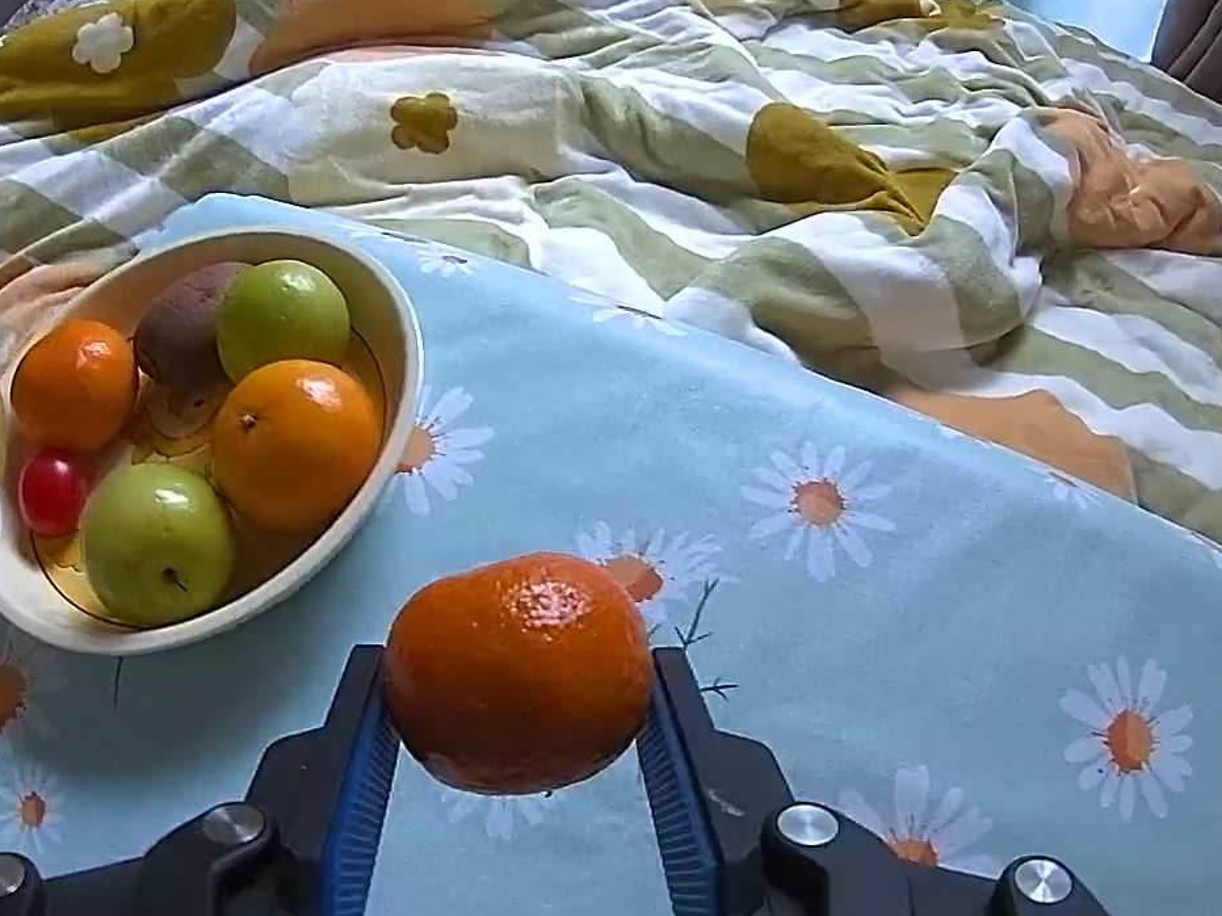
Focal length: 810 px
Measured point to point, the blanket located at (760, 133) and the bowl located at (9, 566) are 62 cm apart.
The small orange fruit located at (520, 672) is approximately 4 cm in width.
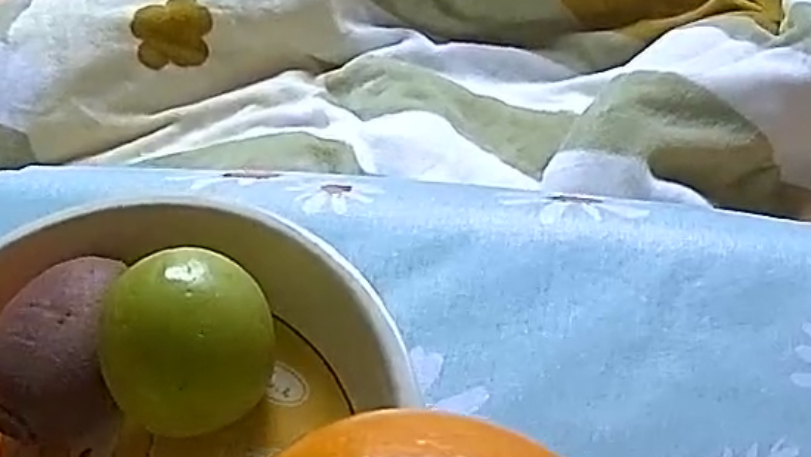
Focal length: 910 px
Measured point to point, the bowl located at (336, 336) and the green apple located at (188, 330) are 5 cm apart.
The green apple located at (188, 330) is approximately 5 cm in width.
